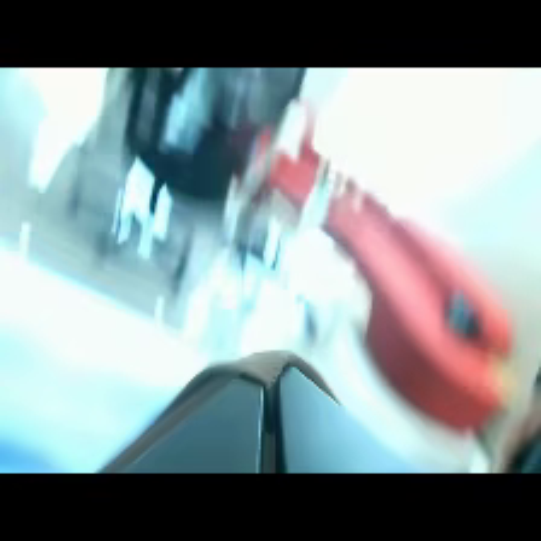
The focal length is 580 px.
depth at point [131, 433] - 78.1 cm
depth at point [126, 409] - 81.7 cm
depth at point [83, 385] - 80.6 cm
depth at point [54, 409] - 73.5 cm
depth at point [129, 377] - 87.9 cm
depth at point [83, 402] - 77.9 cm
